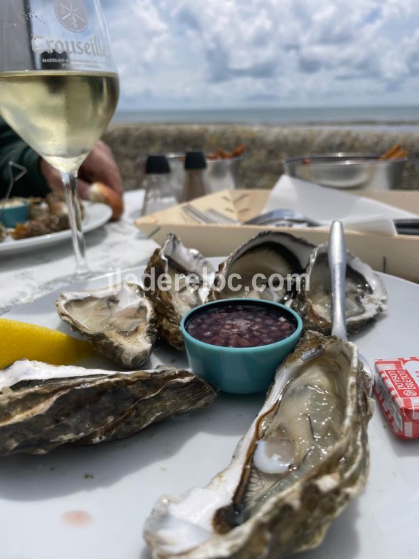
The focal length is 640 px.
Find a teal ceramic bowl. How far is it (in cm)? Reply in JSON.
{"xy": [238, 358], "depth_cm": 32.1}
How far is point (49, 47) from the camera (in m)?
0.38
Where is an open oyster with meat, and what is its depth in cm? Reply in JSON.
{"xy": [280, 466], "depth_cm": 27.1}
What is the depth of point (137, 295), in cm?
39.4
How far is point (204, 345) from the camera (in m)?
0.33
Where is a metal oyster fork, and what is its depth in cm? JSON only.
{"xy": [340, 288], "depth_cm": 37.6}
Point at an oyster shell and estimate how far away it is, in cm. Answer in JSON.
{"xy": [174, 295], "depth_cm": 40.6}
